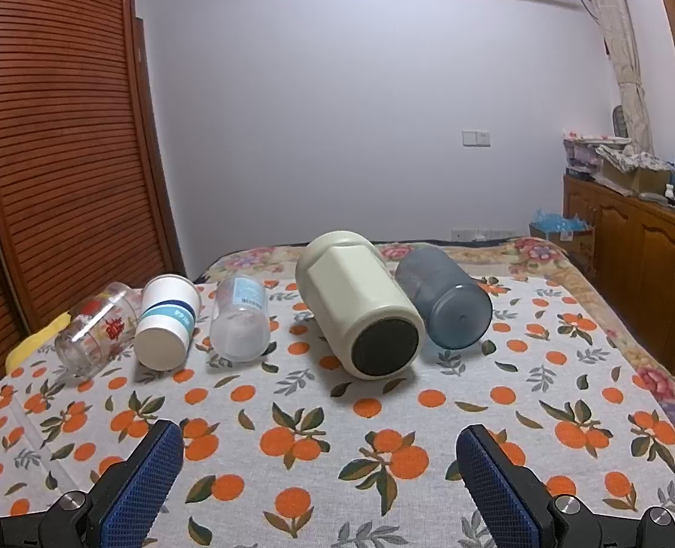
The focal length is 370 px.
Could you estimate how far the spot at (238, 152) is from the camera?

Roughly 2.19 metres.

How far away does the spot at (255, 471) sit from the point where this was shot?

It's about 0.20 metres away.

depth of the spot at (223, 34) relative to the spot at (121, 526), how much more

Around 1.82 metres deeper.

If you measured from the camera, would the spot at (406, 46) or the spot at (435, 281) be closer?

I'd say the spot at (435, 281).

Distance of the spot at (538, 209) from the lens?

2.10 metres, roughly.

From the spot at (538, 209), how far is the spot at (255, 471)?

The distance is about 2.39 metres.

